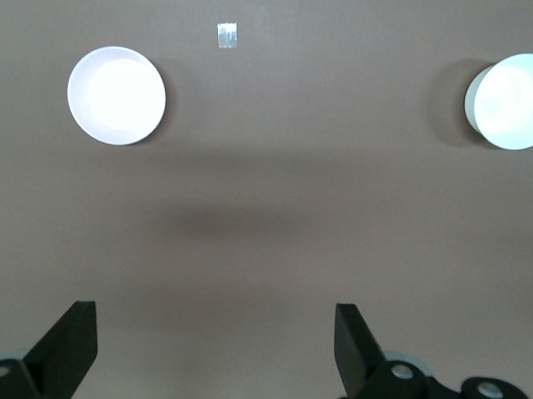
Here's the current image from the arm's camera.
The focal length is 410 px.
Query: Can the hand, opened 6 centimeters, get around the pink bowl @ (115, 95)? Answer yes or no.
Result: no
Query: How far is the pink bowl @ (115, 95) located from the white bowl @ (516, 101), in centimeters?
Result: 53.6 centimeters
